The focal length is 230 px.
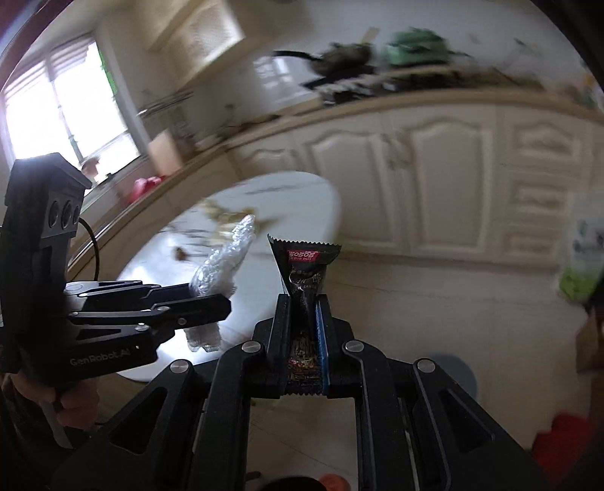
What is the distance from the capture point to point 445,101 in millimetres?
537

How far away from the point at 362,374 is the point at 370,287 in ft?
3.62

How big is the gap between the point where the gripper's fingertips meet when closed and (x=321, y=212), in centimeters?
23.6

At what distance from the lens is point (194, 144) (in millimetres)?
1533

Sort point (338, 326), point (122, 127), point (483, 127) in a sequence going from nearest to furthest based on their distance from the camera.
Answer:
point (338, 326)
point (483, 127)
point (122, 127)

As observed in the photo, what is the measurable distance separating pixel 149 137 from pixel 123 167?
28.0 cm

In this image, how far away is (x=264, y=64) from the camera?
1244 mm

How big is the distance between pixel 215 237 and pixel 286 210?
0.15 meters

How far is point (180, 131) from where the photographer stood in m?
1.41

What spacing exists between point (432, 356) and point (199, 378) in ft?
3.07

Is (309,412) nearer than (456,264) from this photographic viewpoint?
Yes

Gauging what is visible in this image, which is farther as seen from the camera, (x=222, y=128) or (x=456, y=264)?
(x=222, y=128)

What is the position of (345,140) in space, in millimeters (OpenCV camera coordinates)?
(175, -401, 830)

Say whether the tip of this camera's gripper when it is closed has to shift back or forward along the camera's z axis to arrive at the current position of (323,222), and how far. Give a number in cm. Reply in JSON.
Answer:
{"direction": "forward", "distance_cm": 19.4}

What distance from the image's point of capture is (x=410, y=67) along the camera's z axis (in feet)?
1.95

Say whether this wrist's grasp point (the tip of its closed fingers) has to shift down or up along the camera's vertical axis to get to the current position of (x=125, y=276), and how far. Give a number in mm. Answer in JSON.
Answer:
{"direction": "down", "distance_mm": 47}

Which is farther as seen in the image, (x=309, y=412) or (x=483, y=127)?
(x=309, y=412)

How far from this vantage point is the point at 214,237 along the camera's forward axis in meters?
0.43

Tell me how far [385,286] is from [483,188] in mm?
653

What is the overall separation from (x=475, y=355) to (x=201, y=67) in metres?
2.13

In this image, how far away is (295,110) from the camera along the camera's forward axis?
1.23 metres

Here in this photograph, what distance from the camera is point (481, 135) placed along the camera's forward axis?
53.7 cm

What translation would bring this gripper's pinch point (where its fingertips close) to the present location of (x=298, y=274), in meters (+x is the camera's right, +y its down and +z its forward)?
(-0.002, -0.019, 0.002)

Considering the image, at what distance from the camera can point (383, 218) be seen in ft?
3.26

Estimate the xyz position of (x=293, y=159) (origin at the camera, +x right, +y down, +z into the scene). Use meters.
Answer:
(-0.032, -0.384, 1.010)

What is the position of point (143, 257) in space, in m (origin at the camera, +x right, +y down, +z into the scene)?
(-0.413, 0.037, 0.515)

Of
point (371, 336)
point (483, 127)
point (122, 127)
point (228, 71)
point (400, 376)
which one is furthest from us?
point (228, 71)
